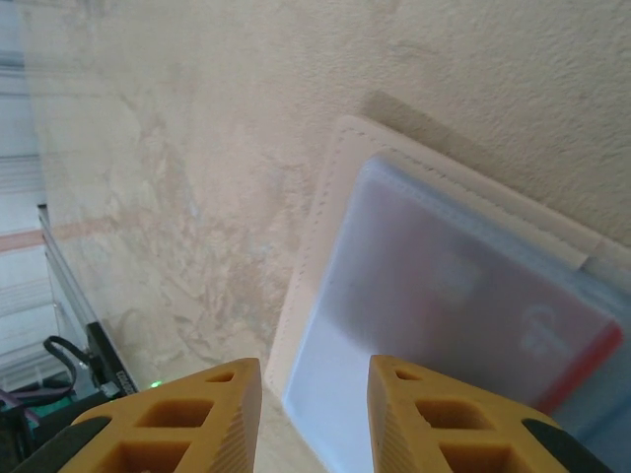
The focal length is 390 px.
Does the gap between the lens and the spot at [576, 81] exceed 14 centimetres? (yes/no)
No.

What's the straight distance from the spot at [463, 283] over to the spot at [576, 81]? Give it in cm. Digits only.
4.2

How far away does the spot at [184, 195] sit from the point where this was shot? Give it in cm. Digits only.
18.0

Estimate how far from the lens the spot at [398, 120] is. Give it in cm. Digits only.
9.0

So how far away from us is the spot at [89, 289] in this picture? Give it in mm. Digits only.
391

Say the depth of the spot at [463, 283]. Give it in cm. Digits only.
8.2

